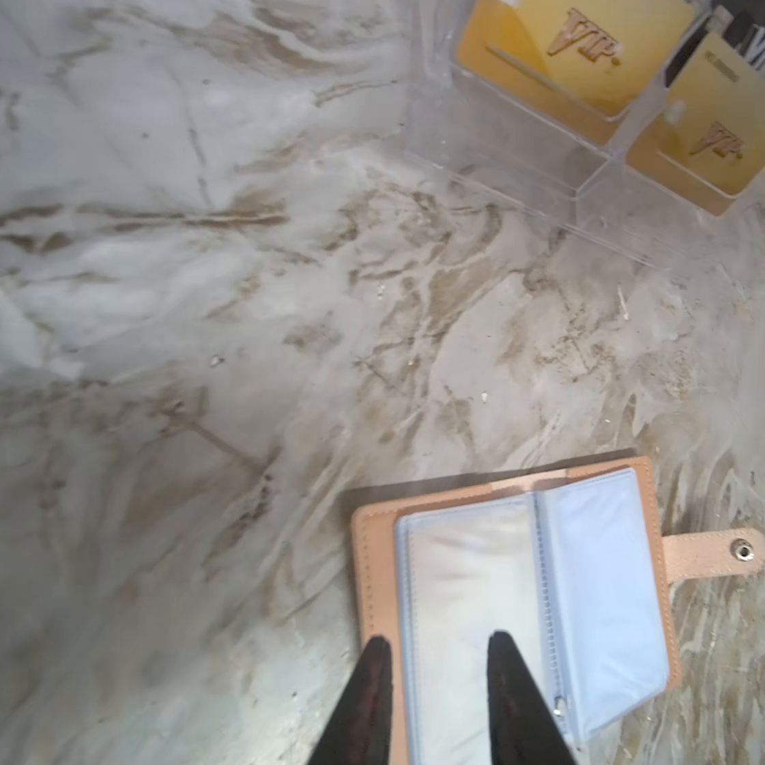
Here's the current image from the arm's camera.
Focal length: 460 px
Measured in the wrist cam image, the gold credit card @ 572,39's vertical distance from the end effector's aim line is 12.5 cm up.
To bring the tool in line with the gold credit card @ 572,39, nudge it right.
The forward distance from the fingertips along the approach axis to the gold credit card @ 572,39 is 16.4 cm.
